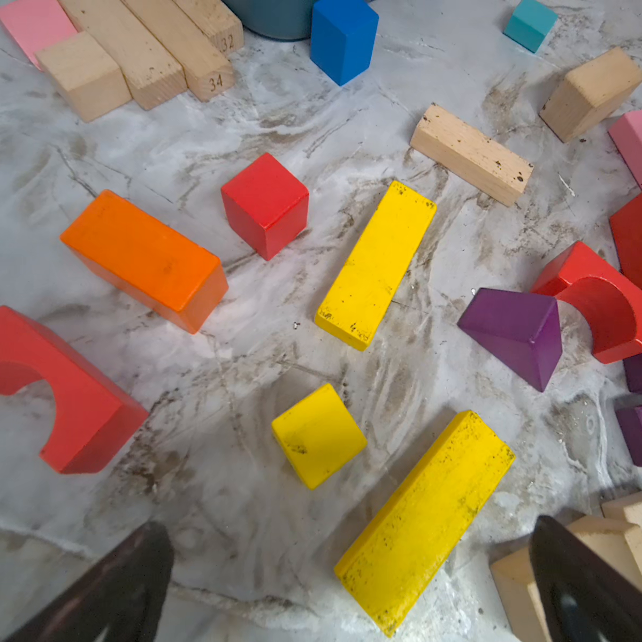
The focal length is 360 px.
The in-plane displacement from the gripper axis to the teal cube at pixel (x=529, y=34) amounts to 13.1 centimeters right and 15.1 centimeters up.
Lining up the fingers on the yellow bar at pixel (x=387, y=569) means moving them 1.4 centimeters right and 5.4 centimeters down.
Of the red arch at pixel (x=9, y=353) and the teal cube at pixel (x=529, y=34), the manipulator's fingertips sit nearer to the red arch.
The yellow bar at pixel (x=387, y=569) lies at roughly 14.1 centimeters from the camera.
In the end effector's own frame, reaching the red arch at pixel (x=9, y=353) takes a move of 12.1 centimeters left, 2.4 centimeters up and 4.9 centimeters forward.
